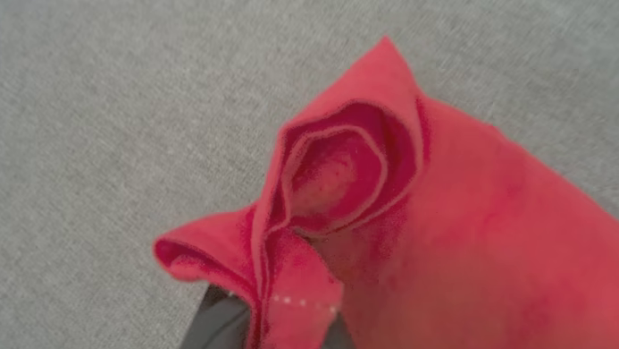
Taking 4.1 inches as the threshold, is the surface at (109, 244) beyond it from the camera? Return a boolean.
true
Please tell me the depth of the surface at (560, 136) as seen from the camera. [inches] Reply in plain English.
The surface at (560, 136) sits 6.4 inches from the camera.
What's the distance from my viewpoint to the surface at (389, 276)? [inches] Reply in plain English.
The distance from the camera to the surface at (389, 276) is 5.8 inches.
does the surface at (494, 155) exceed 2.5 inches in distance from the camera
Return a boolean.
true
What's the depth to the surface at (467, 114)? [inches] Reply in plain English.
In camera coordinates, the surface at (467, 114) has a depth of 6.6 inches.
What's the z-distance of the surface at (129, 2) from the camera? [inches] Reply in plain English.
The camera is separated from the surface at (129, 2) by 7.9 inches.
